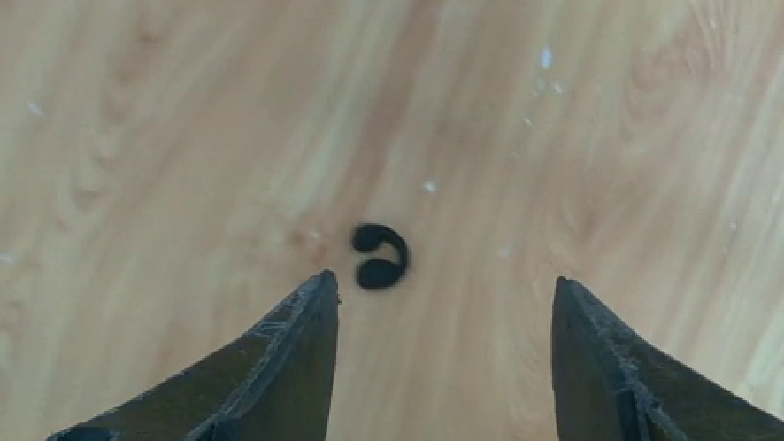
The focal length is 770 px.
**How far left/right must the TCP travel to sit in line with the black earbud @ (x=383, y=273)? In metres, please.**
0.026 m left.

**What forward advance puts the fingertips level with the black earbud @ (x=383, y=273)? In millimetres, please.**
Approximately 90 mm.

